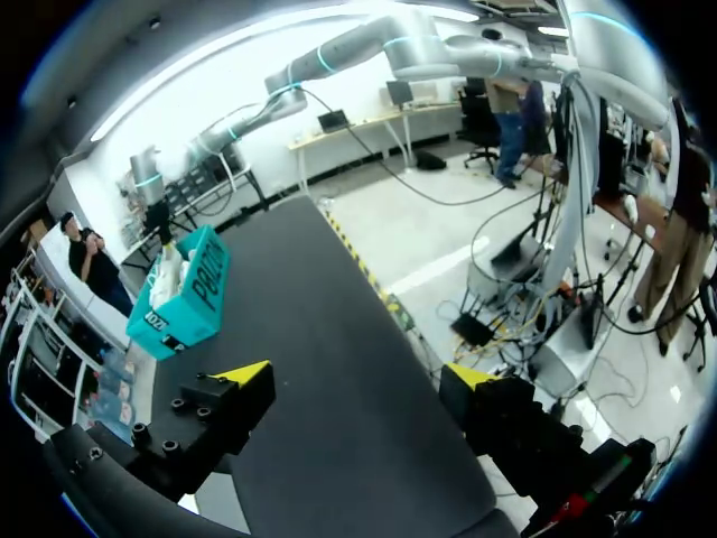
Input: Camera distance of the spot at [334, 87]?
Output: Roughly 2421 mm from the viewpoint.
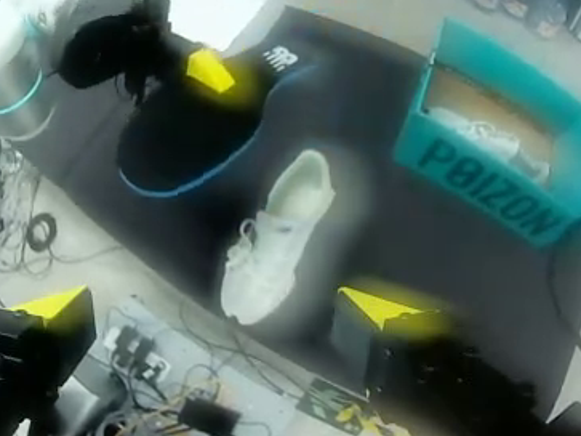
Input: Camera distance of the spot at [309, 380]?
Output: Roughly 1193 mm from the viewpoint.
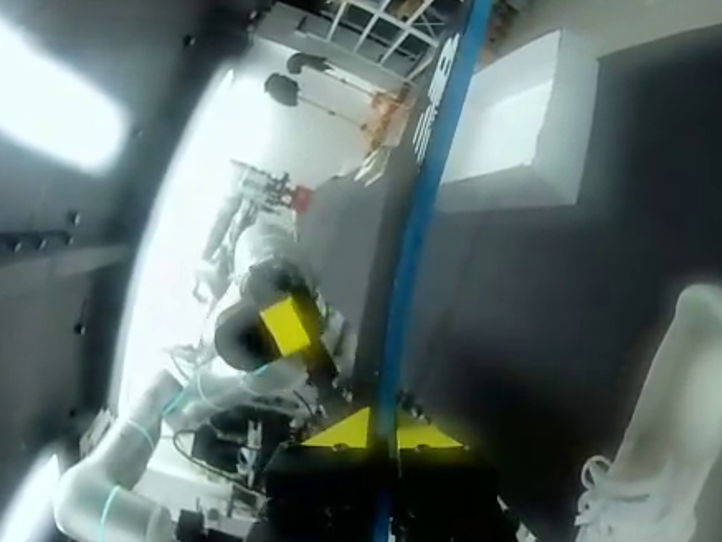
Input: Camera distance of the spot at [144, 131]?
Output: Roughly 3769 mm from the viewpoint.
